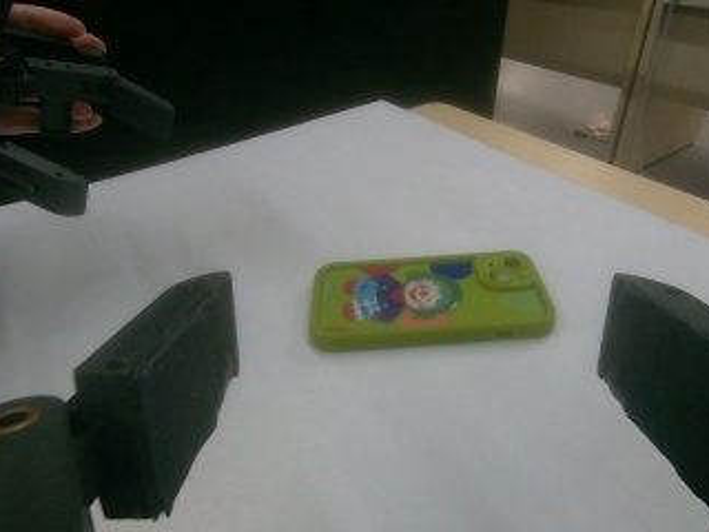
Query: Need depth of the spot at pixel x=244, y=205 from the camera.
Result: 44.3 centimeters
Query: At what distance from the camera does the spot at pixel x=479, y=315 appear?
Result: 29.1 centimeters
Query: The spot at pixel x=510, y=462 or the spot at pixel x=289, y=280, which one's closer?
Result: the spot at pixel x=510, y=462
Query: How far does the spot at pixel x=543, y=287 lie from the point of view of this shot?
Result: 30.4 centimeters
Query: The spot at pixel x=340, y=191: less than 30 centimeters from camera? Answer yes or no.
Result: no
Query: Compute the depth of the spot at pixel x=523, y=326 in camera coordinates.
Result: 28.4 centimeters
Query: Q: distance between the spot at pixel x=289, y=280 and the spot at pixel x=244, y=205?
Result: 12.5 centimeters
